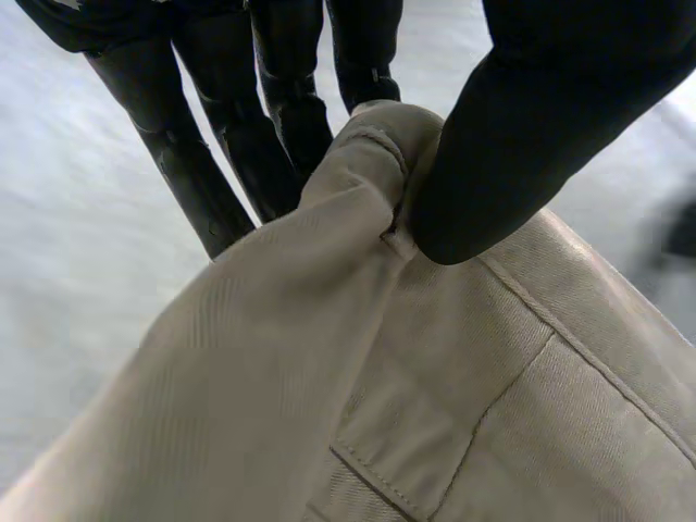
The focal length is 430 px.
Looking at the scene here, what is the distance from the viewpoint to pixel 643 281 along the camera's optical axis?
1.206m

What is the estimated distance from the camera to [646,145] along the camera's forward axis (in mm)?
1819

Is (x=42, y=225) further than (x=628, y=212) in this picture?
No

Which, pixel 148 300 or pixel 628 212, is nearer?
pixel 148 300

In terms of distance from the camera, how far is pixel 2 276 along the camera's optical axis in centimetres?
54.9

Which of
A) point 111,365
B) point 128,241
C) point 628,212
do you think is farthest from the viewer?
point 628,212

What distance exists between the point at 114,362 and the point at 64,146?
0.378m

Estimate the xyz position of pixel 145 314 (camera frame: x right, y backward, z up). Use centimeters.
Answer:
(-28.6, -59.6, -7.0)

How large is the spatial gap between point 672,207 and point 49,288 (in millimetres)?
1916

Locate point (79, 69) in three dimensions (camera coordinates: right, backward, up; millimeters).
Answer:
(-494, -776, 360)

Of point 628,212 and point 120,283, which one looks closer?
point 120,283

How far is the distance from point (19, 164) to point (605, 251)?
1.355 metres

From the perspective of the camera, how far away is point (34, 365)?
511 millimetres

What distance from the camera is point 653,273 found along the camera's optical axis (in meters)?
1.253

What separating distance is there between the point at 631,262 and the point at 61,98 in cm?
143.7

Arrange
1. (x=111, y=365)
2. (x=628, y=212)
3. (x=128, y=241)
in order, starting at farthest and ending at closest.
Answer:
(x=628, y=212)
(x=128, y=241)
(x=111, y=365)

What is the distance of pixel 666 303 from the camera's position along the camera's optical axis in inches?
46.90

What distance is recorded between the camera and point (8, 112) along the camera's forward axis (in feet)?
2.207

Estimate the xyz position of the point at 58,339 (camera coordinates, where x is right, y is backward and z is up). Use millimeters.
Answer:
(-369, -536, -95)

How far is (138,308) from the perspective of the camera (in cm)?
59.8

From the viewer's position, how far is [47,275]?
0.571m

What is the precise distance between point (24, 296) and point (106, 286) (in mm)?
93

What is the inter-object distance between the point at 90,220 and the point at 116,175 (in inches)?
3.86
